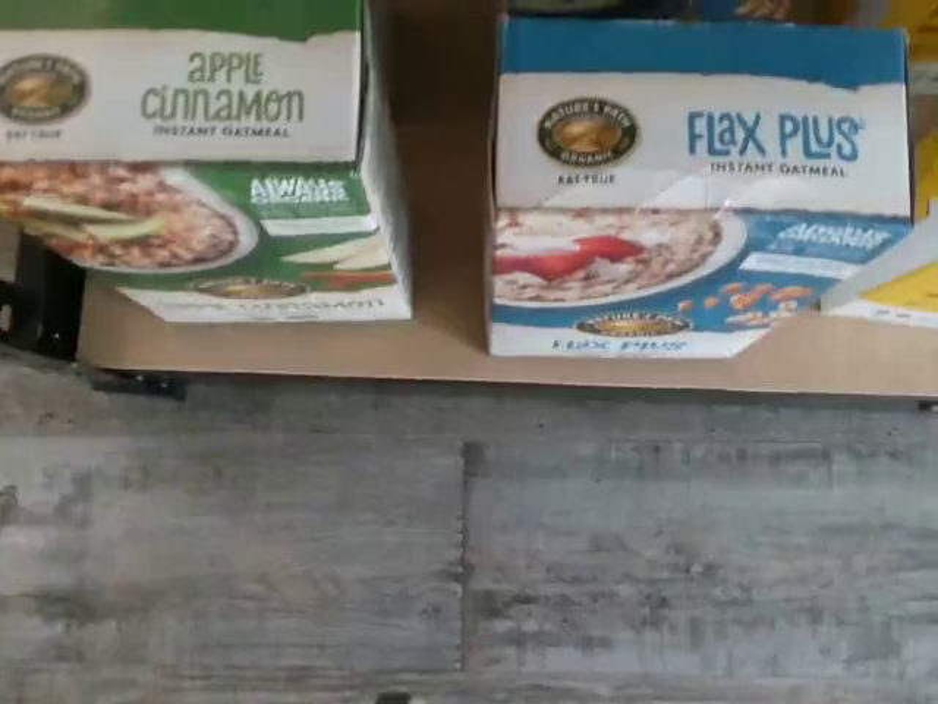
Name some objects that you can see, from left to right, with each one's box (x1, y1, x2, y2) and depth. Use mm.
- green oatmeal box: [0, 0, 412, 323]; 261 mm
- blue oatmeal box: [490, 16, 912, 358]; 258 mm

